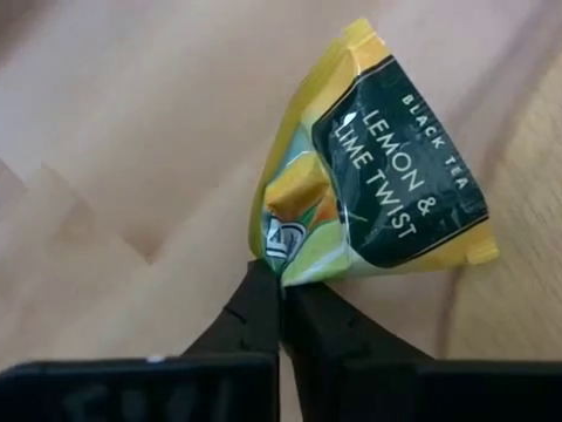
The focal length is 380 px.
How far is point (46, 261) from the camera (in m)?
0.111
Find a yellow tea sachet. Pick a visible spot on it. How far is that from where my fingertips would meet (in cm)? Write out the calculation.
Where the fingertips would meet: pixel (285, 280), depth ≈ 11.0 cm
Yellow tea sachet: pixel (370, 164), depth ≈ 8.1 cm
Forward = object depth - fingertip depth = 8.1 - 11.0 = -2.9 cm
Right of the fingertips ≈ 1.6 cm
Down from the fingertips ≈ -3.0 cm
Total distance = sqrt(forward^2 + right^2 + down^2) = sqrt((-2.9)^2 + 1.6^2 + (-3.0)^2) = 4.5 cm
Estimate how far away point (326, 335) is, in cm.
6.7
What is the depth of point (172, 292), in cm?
10.9
